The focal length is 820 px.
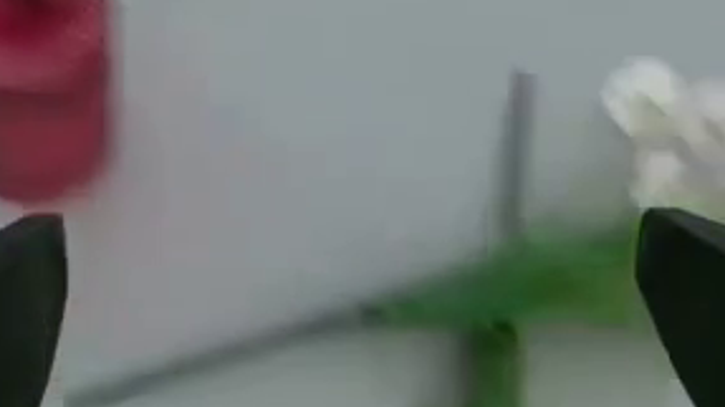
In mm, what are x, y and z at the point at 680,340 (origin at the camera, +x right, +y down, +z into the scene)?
(37, 16, 104)

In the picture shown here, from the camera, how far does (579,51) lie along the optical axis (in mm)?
405

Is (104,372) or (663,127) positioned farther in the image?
(663,127)

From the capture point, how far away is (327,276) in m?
0.328

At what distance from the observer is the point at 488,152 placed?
369 mm

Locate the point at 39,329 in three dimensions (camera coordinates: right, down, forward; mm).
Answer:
(-38, 15, 95)

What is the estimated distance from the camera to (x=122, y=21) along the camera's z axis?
1.126 feet

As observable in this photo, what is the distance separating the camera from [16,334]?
0.089m

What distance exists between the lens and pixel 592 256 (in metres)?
0.329

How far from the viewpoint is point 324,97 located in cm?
35.7

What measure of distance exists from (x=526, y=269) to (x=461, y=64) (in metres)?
0.108

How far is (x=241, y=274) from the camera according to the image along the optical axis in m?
0.319

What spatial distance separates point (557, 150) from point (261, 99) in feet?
0.444

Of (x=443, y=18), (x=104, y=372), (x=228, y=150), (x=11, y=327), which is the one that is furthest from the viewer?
(x=443, y=18)

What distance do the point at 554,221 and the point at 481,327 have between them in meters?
0.062

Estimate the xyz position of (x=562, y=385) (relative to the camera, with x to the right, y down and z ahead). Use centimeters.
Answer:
(7.6, 7.0, 34.0)

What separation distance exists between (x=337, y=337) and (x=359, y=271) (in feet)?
0.092

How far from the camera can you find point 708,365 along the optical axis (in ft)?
0.325

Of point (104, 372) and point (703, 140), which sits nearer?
point (104, 372)

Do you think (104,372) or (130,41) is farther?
(130,41)

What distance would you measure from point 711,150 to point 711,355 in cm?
33.2

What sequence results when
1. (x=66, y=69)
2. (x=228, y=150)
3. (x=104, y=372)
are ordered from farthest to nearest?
(x=228, y=150) → (x=104, y=372) → (x=66, y=69)

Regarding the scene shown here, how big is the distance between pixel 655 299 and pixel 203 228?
0.768 feet
